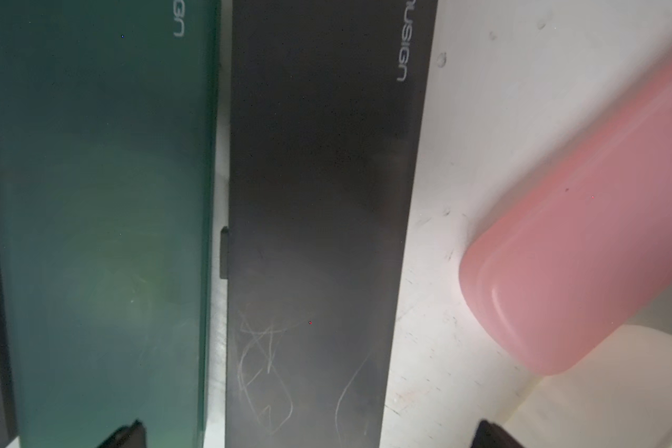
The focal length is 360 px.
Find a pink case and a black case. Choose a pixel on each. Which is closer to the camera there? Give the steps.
Pink case: pixel (669, 175), depth ≈ 15.4 cm
Black case: pixel (332, 10), depth ≈ 11.7 cm
Depths: 11.7 < 15.4
Answer: black case
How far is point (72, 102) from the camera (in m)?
0.112
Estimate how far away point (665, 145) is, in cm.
15.0
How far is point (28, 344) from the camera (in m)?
0.128
